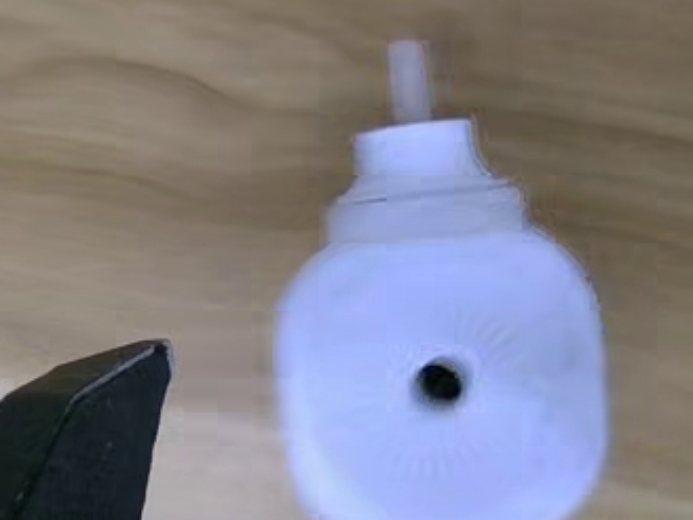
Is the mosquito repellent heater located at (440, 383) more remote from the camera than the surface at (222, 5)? nope
